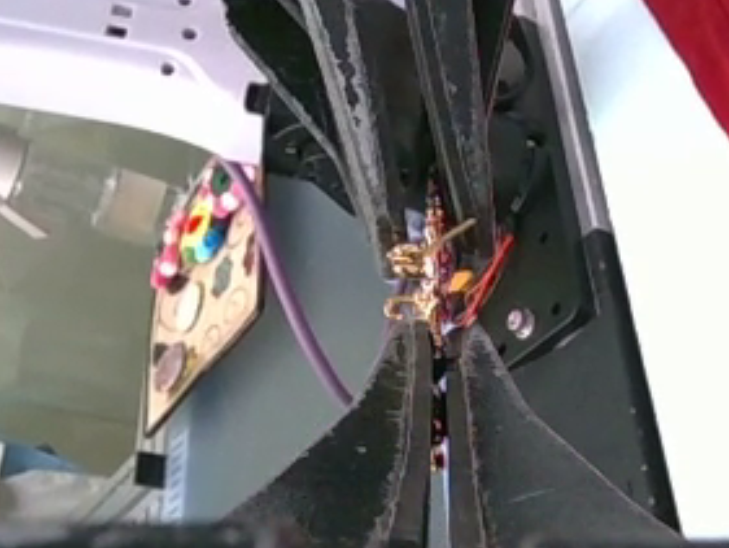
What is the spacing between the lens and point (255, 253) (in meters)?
0.77

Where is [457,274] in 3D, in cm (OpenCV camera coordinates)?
(1.4, 0.0, 15.2)

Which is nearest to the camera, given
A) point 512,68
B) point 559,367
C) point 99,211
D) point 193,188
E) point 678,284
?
point 678,284

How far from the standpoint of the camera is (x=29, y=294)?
155.2cm

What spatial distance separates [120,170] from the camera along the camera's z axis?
1.02 metres

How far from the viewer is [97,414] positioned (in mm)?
1781

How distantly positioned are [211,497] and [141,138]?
0.41 m

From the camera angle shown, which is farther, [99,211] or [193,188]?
[99,211]

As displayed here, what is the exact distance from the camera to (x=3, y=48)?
430mm

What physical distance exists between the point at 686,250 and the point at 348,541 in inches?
14.37

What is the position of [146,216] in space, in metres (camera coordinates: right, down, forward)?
(-0.216, -0.058, 1.037)

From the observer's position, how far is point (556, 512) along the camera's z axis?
7.8 cm

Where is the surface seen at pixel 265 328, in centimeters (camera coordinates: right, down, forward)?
(-7.2, 4.0, 76.9)

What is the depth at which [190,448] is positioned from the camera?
837 millimetres

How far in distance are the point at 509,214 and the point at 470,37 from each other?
13.95 inches

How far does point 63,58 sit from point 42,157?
22.95 inches

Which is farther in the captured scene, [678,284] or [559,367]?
[559,367]

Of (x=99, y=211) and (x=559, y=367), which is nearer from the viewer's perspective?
(x=559, y=367)

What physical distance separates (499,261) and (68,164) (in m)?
0.61

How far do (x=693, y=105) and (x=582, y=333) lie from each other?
0.11m

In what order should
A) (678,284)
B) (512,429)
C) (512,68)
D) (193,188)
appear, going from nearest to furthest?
1. (512,429)
2. (678,284)
3. (512,68)
4. (193,188)

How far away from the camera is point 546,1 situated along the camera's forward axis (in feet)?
1.81

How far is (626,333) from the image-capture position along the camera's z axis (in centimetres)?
42.8
